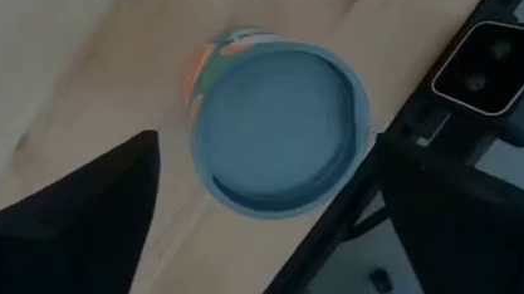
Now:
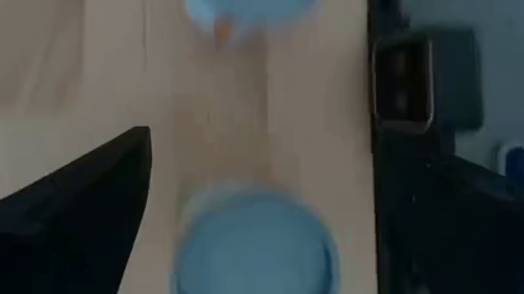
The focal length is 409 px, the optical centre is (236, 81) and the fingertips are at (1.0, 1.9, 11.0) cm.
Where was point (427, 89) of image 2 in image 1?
[521, 85]
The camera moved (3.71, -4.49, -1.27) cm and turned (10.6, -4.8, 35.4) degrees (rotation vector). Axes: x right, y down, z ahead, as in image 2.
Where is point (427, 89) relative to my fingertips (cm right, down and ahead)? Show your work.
Same point in image 1: (521, 85)
Lens distortion: small
With the camera's turn undone = (521, 85) rotated by (-10.6, 4.8, -35.4) degrees = (536, -26)
Disparity in y = -26 − 89 = -115 px
Pixels from centre = -26 − 81 = -107 px
Depth = (focal length × move down − pixels from centre × move ahead) / disparity = (409 × (-4.49) − (-107) × (-1.27)) / (-115) = (-1836.41 − 135.89) / (-115) = -1972.3 / (-115) = 17.2 cm
Right of the camera = (x − centre x) × depth / focal length = (427 − 236) × 17.2 / 409 = 8.0 cm
Down from the camera = (y − centre y) × depth / focal length = (89 − 81) × 17.2 / 409 = 0.3 cm
Offset = (right, down, depth) − fingertips = (8.0, 0.3, 17.2) − (1.0, 1.9, 11.0) = (7.0, -1.6, 6.2) cm
Between the fingers? no
